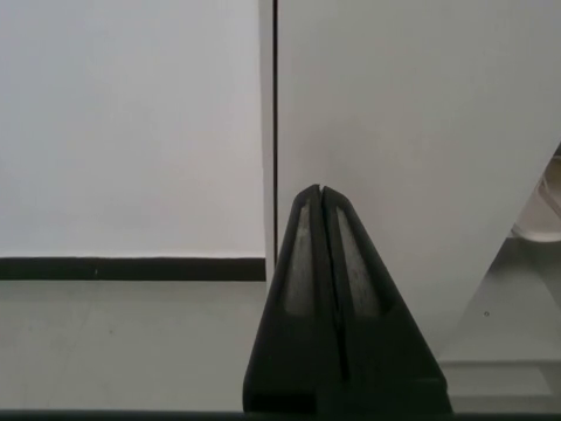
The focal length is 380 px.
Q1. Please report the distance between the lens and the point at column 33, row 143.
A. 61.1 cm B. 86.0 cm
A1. A

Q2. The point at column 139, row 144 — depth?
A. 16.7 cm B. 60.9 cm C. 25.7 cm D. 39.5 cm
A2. B

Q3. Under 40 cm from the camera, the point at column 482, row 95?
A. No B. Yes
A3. B

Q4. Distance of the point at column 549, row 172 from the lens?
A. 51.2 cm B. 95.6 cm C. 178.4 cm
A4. A

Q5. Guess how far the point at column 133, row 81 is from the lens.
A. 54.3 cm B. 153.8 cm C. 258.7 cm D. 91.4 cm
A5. A

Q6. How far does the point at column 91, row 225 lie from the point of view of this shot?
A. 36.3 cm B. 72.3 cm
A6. B

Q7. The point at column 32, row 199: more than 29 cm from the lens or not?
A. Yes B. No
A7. A

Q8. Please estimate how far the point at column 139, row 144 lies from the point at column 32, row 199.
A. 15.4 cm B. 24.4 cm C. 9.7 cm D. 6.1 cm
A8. B

